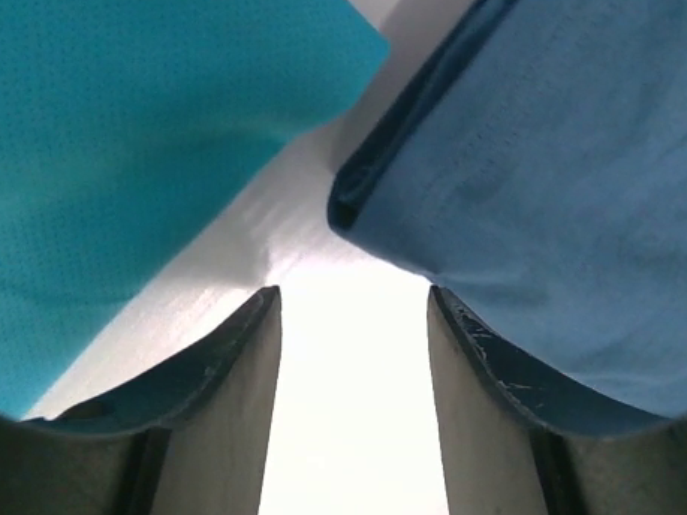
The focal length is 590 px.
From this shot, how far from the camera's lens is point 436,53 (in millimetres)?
138

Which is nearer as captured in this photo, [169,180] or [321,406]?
[169,180]

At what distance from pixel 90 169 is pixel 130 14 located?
0.030 m

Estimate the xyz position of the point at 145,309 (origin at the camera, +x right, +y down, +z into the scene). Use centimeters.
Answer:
(-5.0, 1.3, 15.1)

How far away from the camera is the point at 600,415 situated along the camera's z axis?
72mm

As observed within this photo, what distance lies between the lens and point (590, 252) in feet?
0.493

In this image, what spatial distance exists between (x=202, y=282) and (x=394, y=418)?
0.081m

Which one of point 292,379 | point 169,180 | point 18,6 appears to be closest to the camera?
point 18,6

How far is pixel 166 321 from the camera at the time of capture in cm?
15.5

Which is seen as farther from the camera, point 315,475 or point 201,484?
point 315,475

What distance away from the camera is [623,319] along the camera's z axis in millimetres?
161

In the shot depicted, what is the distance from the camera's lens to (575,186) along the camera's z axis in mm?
141

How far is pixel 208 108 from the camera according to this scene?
11.2 cm

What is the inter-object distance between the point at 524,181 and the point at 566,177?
1.1 cm

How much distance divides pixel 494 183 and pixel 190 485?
0.306ft

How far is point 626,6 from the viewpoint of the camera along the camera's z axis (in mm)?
122

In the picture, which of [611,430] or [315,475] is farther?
[315,475]

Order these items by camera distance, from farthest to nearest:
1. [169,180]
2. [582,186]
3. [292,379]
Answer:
1. [292,379]
2. [582,186]
3. [169,180]

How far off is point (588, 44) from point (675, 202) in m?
0.057

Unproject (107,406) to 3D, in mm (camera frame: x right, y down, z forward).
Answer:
(-31, 20, 79)

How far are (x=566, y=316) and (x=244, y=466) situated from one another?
0.315 ft

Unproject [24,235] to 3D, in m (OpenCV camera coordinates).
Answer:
(-0.063, -0.004, 0.116)

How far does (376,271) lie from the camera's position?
0.164 metres
